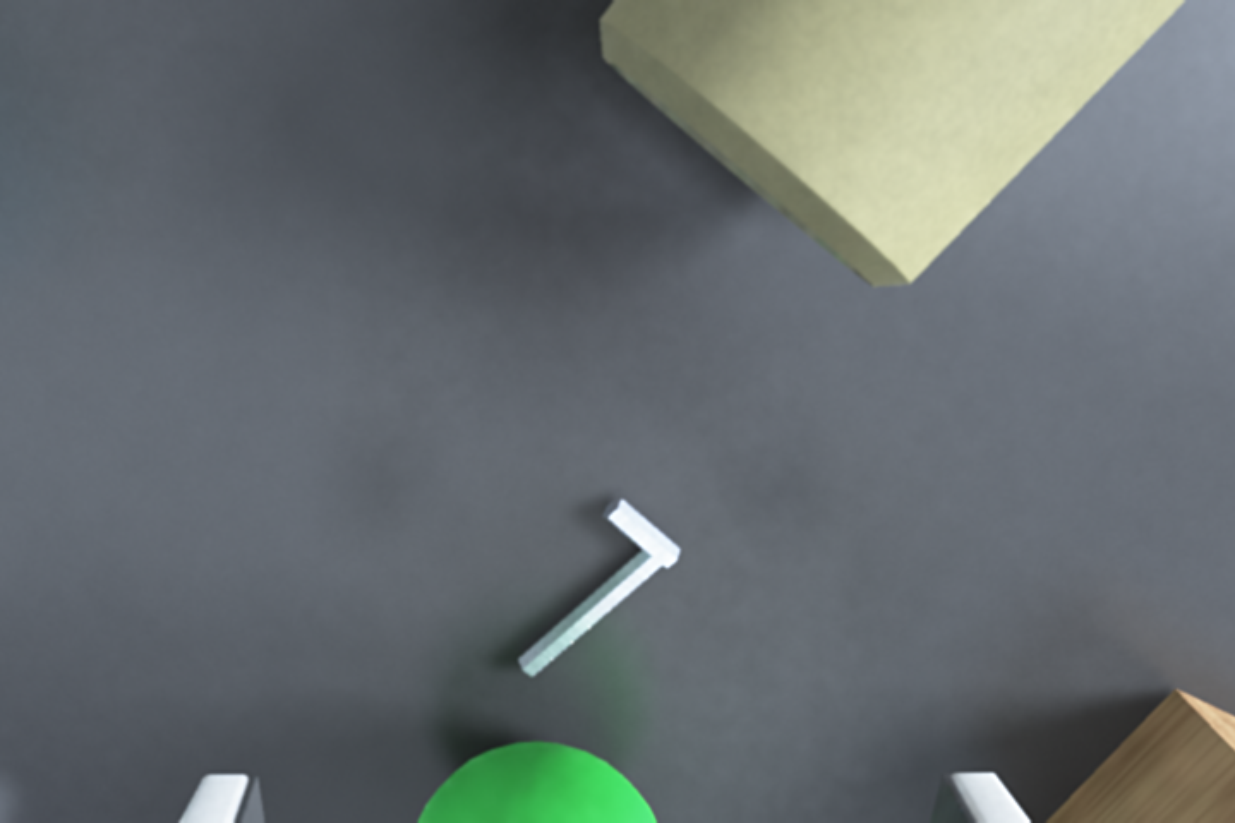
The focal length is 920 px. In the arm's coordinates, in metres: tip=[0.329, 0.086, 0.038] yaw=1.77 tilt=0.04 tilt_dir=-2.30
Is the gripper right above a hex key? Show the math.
Hex key: at (611, 590)
Spot straight below the gripper: (583, 631)
Gap right in the picture ~ 0.004 m
Gap up in the picture ~ 0.008 m
Picture right, in the arm's axes = (cos(yaw), sin(yaw)) = (cos(1.77), sin(1.77)) = (-0.198, 0.980)
Picture up, in the arm's axes = (-sin(yaw), cos(yaw)) = (-0.980, -0.198)
Move = gap right * picture right + gap up * picture up = 0.004 * (-0.198, 0.980) + 0.008 * (-0.980, -0.198) = (-0.009, 0.002) m
New position = tip + move = (0.329, 0.086) + (-0.009, 0.002) = (0.320, 0.088) m
Distance to move = sqrt((-0.009)**2 + 0.002**2) = 0.009 m
Lined up (within 0.02 m)? 0.009 < 0.02, so yes
